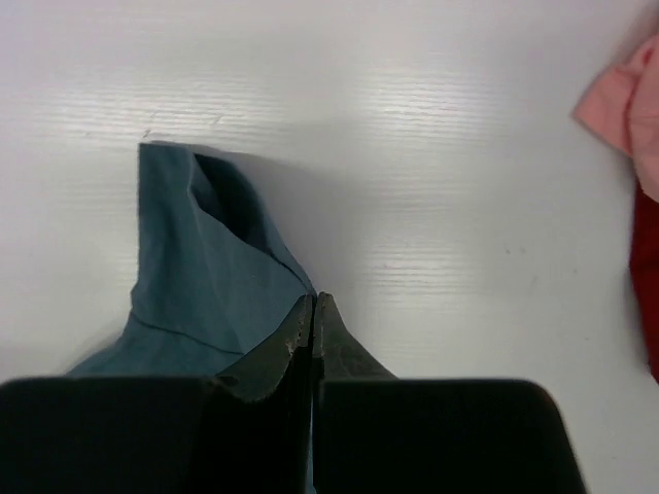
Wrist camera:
1. Estimate the distance from the camera to point (x=639, y=378). I need it in cm. Round it. Say it as you would aloud.
twenty-nine centimetres
2. From this vantage point, how far off is point (x=184, y=279)? I need it in cm. Round it. Say it as you would aloud.
twenty-six centimetres
3. Who's farther from the camera here, point (x=415, y=365) or the pink shirt at (x=628, y=103)?
point (x=415, y=365)
